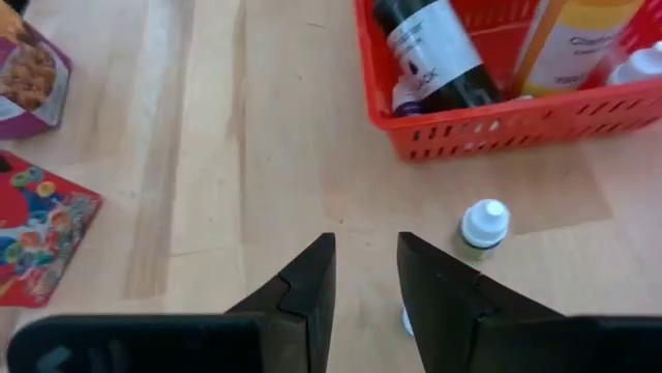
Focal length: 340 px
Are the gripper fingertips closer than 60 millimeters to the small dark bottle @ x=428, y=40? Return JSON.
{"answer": false}

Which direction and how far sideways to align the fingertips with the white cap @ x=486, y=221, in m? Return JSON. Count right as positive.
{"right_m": 0.051}

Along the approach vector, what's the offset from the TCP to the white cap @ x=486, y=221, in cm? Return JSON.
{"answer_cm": 2.6}

